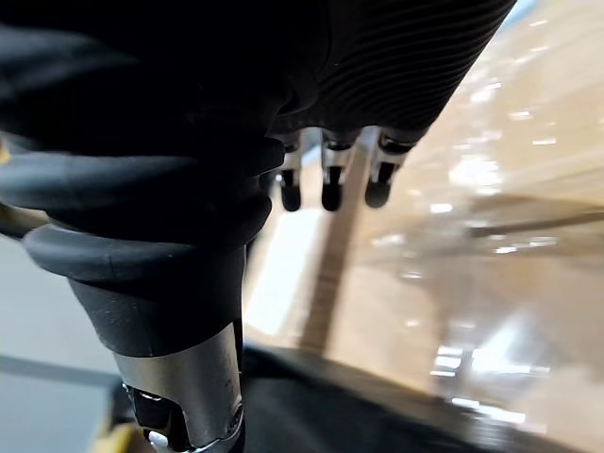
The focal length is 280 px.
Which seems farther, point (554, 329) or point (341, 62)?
point (554, 329)

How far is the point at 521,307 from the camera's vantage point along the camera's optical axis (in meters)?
0.163

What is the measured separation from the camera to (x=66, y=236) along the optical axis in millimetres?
60

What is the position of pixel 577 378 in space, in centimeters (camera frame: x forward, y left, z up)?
(13.9, -14.1, -7.0)

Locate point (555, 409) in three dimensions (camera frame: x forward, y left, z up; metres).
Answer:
(0.139, -0.130, -0.085)

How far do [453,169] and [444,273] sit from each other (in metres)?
0.075

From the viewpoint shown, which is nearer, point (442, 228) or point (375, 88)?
point (375, 88)

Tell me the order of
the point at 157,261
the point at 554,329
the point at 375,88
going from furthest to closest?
the point at 554,329 → the point at 375,88 → the point at 157,261

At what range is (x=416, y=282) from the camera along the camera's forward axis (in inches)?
7.95

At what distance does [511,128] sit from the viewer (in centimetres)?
18.9

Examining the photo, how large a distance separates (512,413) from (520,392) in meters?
0.012

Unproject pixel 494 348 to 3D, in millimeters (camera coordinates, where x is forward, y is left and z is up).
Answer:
(164, -115, -63)

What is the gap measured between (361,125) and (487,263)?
0.136 meters

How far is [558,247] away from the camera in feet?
0.528

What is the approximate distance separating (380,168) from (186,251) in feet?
0.372

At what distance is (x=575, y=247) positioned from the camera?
15.6 centimetres

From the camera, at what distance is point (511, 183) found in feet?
0.598

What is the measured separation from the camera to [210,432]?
0.317 ft

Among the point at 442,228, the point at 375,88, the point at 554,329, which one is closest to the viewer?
the point at 375,88

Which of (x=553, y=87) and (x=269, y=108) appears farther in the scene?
(x=553, y=87)

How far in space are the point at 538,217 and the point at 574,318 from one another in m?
0.059

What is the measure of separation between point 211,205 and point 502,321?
18.2 cm

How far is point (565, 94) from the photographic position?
0.171 m
